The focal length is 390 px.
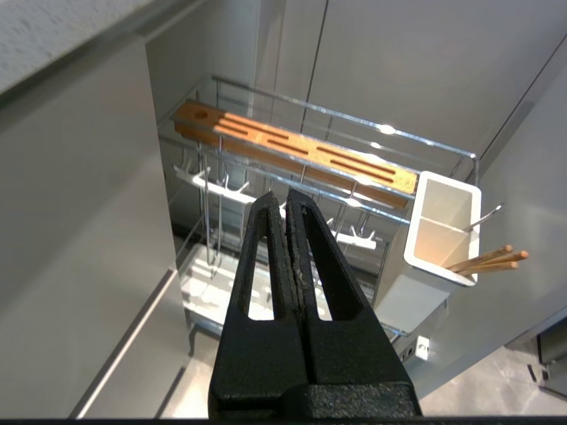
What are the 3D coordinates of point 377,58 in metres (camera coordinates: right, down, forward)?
(0.144, -0.240, 0.615)

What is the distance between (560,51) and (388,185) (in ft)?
0.942

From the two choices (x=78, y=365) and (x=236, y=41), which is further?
(x=236, y=41)

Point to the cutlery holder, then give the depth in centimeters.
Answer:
(442,236), 47.7 centimeters

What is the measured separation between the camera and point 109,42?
279 mm

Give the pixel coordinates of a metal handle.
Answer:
(485, 216)

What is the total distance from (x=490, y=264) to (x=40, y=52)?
1.331ft

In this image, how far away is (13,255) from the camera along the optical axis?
0.250 metres

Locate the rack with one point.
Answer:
(345, 120)

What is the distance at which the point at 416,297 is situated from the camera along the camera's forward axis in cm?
48.0

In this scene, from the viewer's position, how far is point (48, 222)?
0.273 m

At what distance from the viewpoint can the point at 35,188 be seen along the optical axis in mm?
250

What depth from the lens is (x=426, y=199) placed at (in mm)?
531

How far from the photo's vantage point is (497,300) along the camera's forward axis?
0.425 meters

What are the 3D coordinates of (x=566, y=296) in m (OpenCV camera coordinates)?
(0.234, 0.070, 0.337)

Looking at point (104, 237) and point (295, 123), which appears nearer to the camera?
point (104, 237)

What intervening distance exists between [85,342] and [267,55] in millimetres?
494

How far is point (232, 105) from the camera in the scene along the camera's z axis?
0.667 metres

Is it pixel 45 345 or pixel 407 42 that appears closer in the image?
pixel 45 345

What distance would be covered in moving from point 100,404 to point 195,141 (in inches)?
15.18
